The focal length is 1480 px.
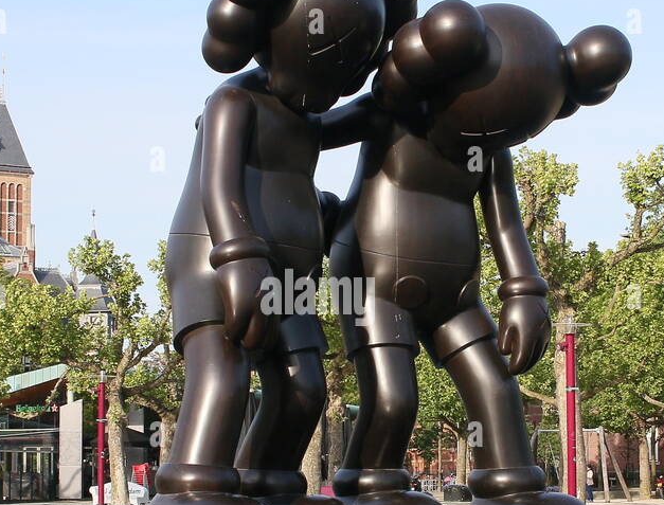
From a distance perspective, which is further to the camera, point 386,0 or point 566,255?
point 566,255

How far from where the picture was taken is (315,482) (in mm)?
29483

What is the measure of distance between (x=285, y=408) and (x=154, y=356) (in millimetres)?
27846

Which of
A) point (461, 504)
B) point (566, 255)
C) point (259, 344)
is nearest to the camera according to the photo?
point (259, 344)

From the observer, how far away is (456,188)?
10.0 meters

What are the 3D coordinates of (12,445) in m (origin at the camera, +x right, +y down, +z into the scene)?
(-9.61, 5.78, 44.10)

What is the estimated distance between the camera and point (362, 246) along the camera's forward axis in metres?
9.96

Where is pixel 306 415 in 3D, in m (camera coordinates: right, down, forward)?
(-0.17, 1.06, 9.62)

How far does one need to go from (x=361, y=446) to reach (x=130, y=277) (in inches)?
866

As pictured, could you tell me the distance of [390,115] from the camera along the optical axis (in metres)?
9.97

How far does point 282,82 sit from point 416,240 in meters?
1.40

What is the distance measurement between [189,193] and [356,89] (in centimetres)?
130

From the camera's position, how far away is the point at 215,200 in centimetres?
906

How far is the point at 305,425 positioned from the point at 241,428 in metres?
0.50

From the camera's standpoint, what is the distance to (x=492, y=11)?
9962 mm

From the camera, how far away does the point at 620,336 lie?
1449 inches

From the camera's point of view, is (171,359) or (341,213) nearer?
(341,213)

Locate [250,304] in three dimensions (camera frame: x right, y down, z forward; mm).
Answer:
(-485, 308, 8791)

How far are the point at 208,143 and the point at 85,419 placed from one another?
3600 cm

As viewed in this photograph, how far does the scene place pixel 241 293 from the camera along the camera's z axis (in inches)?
346

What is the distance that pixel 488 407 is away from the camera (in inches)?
388

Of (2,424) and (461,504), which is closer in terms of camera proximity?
(461,504)

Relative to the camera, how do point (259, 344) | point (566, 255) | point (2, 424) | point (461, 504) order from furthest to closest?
point (2, 424) → point (461, 504) → point (566, 255) → point (259, 344)
